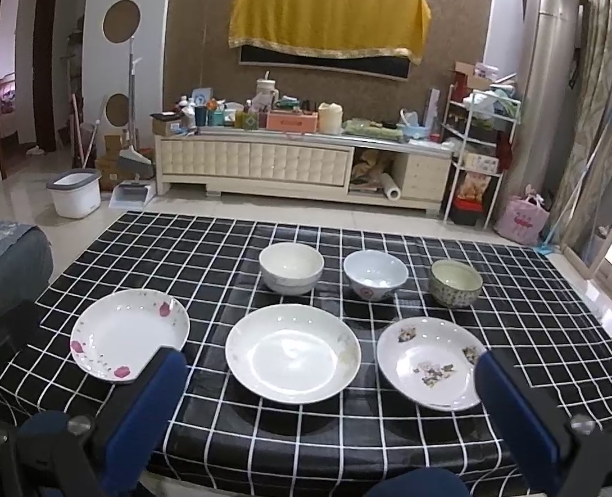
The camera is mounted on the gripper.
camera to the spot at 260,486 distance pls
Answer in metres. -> Approximately 0.33 m.
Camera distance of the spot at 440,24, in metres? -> Approximately 1.68 m.
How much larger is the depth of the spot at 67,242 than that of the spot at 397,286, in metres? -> Approximately 0.87 m.
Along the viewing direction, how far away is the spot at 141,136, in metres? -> Approximately 2.07 m.
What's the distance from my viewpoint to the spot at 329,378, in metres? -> Approximately 0.43 m.
